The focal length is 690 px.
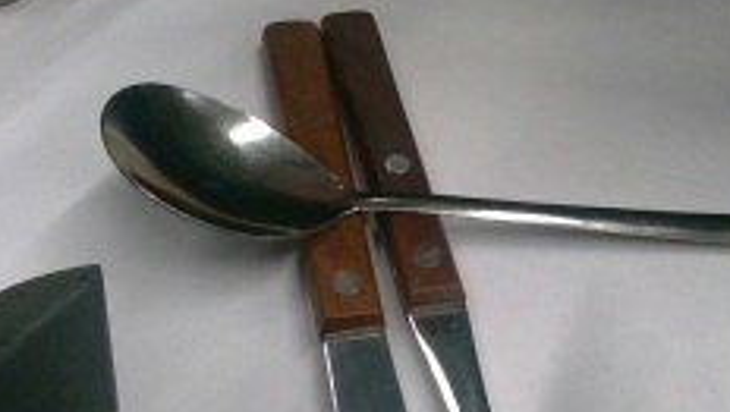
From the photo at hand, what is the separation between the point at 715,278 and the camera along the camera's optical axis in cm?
15.9

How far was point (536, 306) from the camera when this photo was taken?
0.151 meters

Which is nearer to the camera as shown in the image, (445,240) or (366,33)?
(445,240)

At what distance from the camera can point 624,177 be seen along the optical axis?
0.179 m

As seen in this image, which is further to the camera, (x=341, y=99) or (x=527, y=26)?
(x=527, y=26)

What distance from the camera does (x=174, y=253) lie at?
154mm

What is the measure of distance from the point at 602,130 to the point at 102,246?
0.134 metres

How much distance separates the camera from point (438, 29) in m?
0.214

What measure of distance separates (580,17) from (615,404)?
13.7cm

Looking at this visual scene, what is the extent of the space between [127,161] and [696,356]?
0.406 feet

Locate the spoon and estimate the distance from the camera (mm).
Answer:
[221,165], 138 mm

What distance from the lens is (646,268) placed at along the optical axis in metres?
0.160

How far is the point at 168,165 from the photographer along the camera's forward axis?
131 mm

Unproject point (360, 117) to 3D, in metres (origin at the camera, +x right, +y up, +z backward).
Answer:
(-0.001, 0.022, -0.170)

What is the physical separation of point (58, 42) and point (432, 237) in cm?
12.5

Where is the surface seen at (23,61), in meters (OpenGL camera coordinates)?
(-0.094, 0.040, -0.191)

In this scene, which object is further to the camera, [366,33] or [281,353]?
[366,33]

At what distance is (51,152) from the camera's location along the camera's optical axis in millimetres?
170
